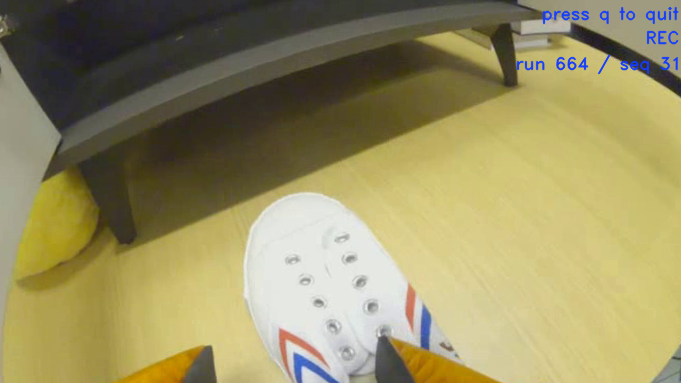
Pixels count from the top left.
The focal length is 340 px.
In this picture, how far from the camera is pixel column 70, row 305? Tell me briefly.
It's 21 centimetres away.
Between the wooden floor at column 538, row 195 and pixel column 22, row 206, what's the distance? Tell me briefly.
About 38 centimetres apart.
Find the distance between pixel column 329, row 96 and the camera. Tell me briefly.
Pixel column 329, row 96 sits about 40 centimetres away.
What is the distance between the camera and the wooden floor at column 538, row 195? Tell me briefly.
Close to 26 centimetres.
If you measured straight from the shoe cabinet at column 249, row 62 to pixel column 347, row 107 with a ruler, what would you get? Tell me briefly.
I'd say 17 centimetres.
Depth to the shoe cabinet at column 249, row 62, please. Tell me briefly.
It's about 22 centimetres away.
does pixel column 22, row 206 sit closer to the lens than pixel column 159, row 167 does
yes
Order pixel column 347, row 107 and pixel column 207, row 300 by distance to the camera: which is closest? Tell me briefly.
Pretty sure it's pixel column 207, row 300.
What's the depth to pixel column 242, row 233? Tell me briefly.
Maybe 26 centimetres.
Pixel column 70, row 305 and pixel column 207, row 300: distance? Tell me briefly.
Just about 15 centimetres.
